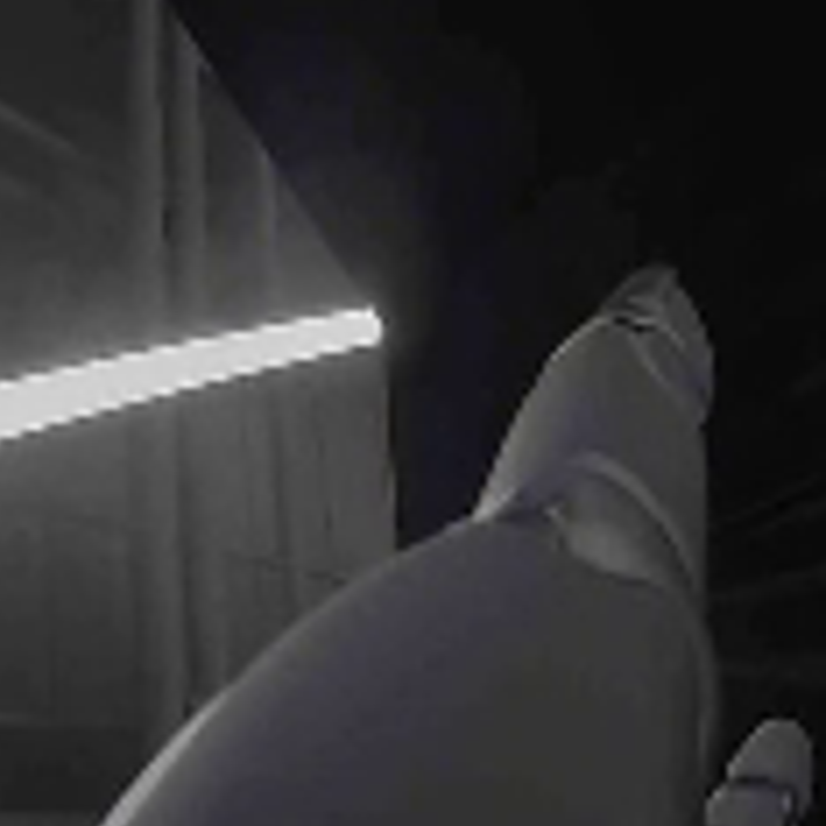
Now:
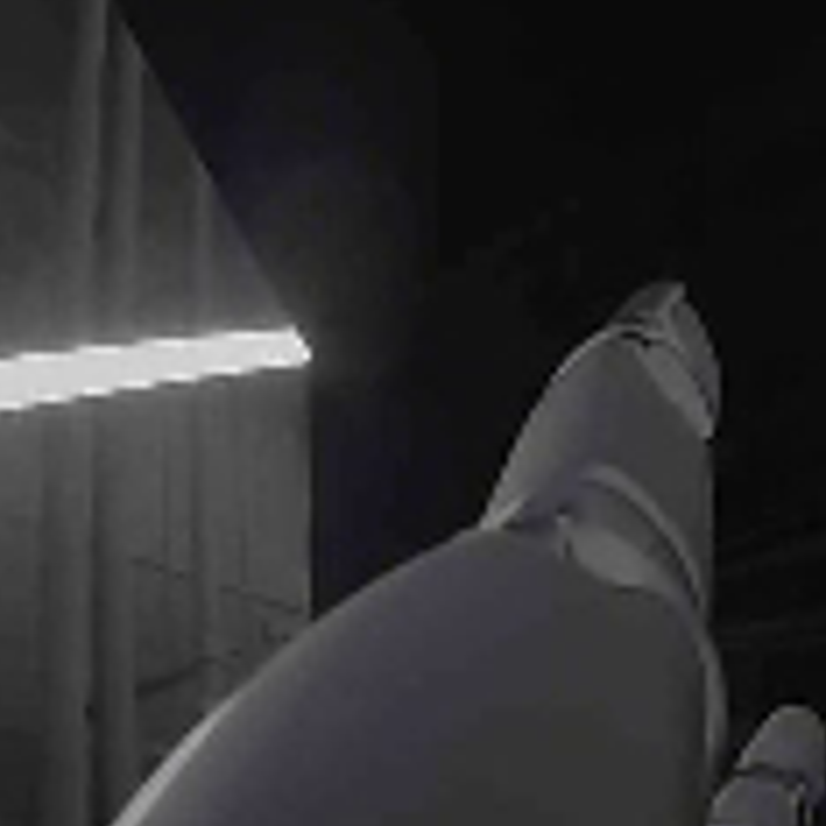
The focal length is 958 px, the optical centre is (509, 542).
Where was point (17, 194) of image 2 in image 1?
[85, 204]
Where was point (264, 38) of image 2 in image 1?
[319, 16]
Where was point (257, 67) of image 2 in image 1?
[314, 45]
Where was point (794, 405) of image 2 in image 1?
out of view
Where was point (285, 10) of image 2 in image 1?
out of view
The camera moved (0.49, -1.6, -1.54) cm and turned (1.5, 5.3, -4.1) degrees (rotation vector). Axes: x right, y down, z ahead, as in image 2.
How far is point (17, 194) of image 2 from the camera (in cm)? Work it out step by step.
Match in image 1: (85, 204)
Lens distortion: too large to triangulate
Depth ≈ 293.2 cm
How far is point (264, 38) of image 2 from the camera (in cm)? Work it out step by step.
Match in image 1: (319, 16)
Lens distortion: too large to triangulate
Depth ≈ 157.2 cm
